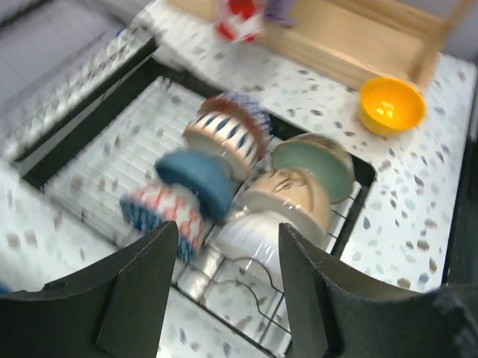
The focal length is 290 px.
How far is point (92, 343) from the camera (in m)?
0.064
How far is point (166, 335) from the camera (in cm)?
36.3
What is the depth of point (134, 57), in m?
0.417
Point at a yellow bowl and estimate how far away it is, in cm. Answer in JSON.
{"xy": [392, 106], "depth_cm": 51.9}
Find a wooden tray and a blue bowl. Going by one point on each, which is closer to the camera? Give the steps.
Wooden tray: at (354, 41), depth ≈ 62.5 cm
Blue bowl: at (193, 169), depth ≈ 33.4 cm
Comparison: 33.4 < 62.5
Answer: blue bowl
